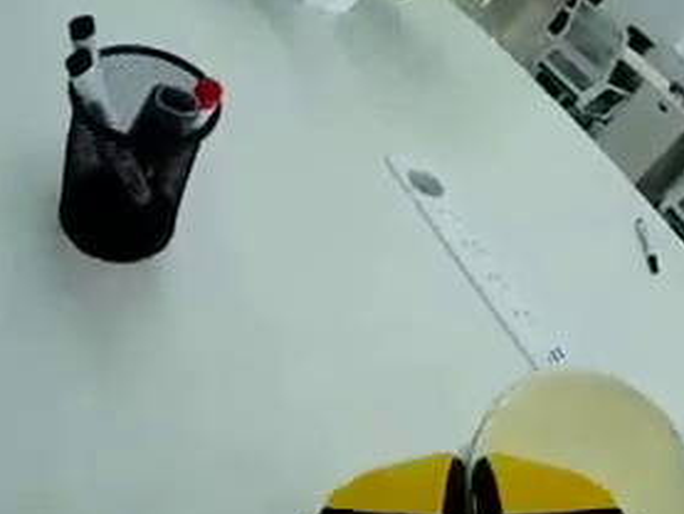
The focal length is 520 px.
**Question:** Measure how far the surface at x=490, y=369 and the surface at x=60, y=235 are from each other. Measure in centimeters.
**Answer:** Around 31.6 centimeters, point to point.

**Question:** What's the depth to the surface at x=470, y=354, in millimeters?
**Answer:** About 383 millimeters from the camera.

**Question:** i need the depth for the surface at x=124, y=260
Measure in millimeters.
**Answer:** Estimated at 299 millimeters.

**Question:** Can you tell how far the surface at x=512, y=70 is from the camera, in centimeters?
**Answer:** 98.4 centimeters.

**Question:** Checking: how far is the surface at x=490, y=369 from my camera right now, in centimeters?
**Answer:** Approximately 37.9 centimeters.

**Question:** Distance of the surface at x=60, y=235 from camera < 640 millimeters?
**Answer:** yes

